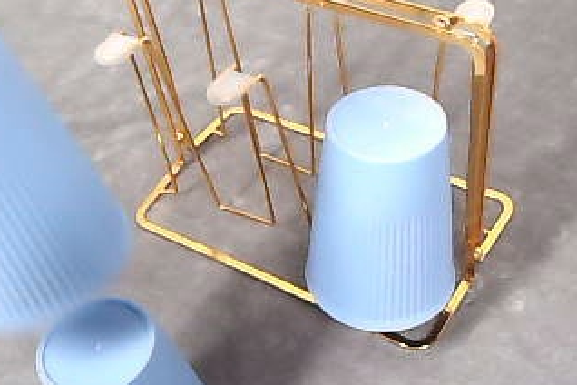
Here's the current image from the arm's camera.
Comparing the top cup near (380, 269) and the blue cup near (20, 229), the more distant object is the top cup.
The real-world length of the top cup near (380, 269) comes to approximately 13 centimeters.
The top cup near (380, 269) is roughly 7 centimeters across.
